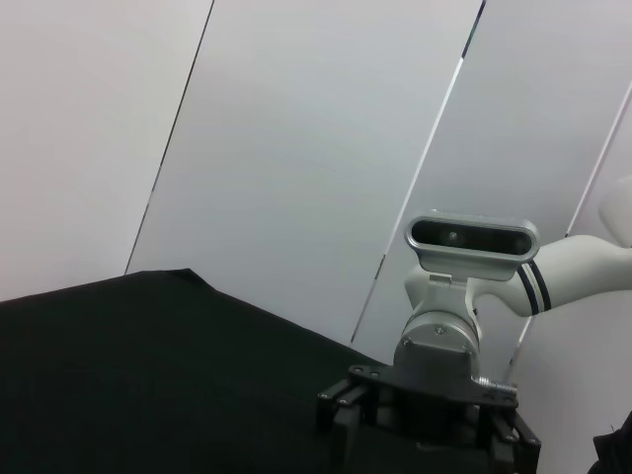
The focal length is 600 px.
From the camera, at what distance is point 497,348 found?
1.526 m

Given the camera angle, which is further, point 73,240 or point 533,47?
point 533,47

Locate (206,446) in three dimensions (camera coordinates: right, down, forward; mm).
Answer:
(-88, 177, 518)

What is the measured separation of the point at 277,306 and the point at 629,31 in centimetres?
105.6

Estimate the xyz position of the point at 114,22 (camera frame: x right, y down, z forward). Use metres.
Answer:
(-0.245, -0.274, 0.764)

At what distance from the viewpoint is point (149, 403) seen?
0.557 metres

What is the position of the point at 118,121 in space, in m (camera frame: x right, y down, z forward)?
(-0.268, -0.166, 0.849)

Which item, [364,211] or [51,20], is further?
[364,211]

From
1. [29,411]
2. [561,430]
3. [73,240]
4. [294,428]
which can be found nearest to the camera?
[29,411]

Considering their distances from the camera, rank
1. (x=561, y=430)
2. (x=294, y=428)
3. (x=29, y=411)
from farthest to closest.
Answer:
(x=561, y=430)
(x=294, y=428)
(x=29, y=411)

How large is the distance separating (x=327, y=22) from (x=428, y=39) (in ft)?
0.519

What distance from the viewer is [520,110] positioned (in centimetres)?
147.6

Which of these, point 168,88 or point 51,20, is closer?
point 51,20

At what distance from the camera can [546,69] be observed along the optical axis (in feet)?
4.760

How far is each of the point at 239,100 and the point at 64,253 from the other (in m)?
0.362

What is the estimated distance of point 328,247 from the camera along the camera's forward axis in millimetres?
976

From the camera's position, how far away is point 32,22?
0.633 meters

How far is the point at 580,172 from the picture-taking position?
4.779 feet

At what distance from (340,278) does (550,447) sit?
819 mm

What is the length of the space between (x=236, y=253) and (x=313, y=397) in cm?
36.4

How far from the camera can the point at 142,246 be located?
3.346 ft

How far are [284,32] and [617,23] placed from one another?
34.67 inches

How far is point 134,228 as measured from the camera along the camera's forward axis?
1.006 metres
